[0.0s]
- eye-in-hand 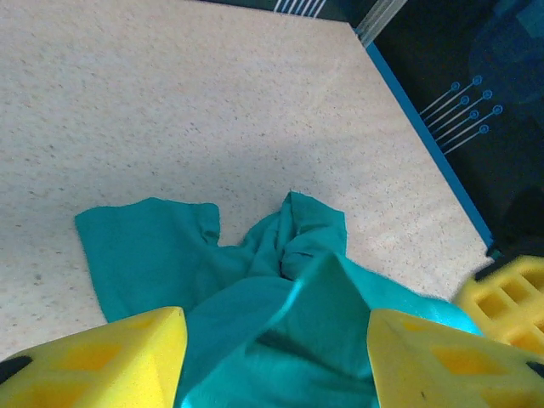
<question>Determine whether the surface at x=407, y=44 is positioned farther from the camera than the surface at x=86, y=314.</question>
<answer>yes</answer>
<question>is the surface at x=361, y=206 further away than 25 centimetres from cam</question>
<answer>yes</answer>
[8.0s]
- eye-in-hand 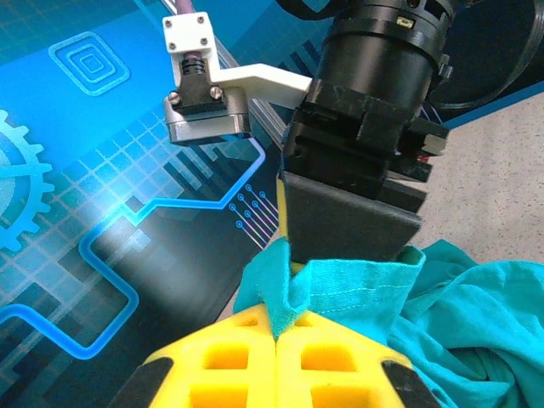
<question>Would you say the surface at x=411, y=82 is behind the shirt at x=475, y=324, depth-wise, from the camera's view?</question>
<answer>no</answer>
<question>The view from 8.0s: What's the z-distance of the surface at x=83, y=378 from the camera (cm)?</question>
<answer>51.0 centimetres</answer>
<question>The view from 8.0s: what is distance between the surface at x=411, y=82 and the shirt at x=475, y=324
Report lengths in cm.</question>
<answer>17.1 centimetres</answer>
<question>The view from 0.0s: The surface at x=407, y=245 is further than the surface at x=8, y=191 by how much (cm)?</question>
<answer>22.7 centimetres</answer>
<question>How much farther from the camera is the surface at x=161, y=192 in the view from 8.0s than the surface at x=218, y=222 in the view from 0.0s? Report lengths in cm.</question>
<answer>27.8 centimetres</answer>
